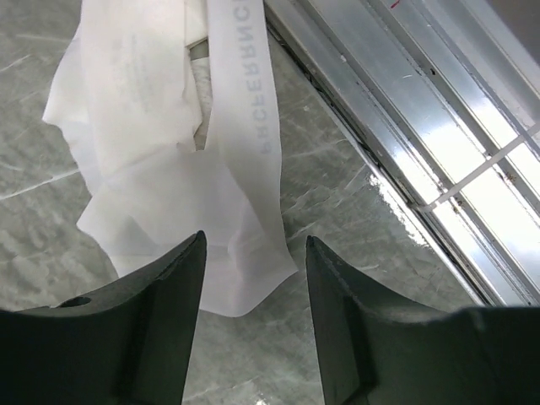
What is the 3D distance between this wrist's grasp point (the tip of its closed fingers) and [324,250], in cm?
3.6

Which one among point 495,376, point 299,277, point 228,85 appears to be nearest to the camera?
point 495,376

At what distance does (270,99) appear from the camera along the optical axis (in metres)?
0.170

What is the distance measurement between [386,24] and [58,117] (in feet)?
0.642

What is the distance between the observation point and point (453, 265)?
0.182m

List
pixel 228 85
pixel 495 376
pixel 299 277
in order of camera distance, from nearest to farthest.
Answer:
pixel 495 376 → pixel 228 85 → pixel 299 277

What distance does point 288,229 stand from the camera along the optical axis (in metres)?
0.190

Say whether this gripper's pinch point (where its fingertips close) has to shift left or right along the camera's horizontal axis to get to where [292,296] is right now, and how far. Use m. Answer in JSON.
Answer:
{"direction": "right", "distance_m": 0.020}

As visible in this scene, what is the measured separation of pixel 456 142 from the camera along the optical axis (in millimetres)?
178

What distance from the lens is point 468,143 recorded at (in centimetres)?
17.7

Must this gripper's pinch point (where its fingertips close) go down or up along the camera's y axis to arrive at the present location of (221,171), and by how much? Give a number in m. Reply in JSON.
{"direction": "up", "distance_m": 0.035}

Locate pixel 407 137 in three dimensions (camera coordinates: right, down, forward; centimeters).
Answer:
(7.6, -3.7, 18.1)

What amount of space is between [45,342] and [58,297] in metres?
0.193

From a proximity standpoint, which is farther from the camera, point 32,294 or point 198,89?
point 32,294

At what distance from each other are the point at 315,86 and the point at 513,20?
105mm

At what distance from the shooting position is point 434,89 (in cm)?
17.8

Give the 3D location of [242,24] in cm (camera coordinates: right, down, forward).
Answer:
(-1.3, -8.9, 16.3)

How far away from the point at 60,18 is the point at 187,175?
134mm

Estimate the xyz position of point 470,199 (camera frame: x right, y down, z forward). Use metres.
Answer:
(0.110, -0.003, 0.179)

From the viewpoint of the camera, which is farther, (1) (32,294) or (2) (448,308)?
(1) (32,294)

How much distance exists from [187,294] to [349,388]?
0.212ft

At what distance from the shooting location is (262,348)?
0.195 metres

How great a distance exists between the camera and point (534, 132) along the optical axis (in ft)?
0.562

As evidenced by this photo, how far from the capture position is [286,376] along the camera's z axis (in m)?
0.194

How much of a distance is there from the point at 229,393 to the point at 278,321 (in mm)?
54

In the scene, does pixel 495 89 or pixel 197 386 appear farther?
pixel 197 386

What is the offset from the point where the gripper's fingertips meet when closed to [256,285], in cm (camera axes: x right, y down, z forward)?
(-0.1, 2.8, 3.7)
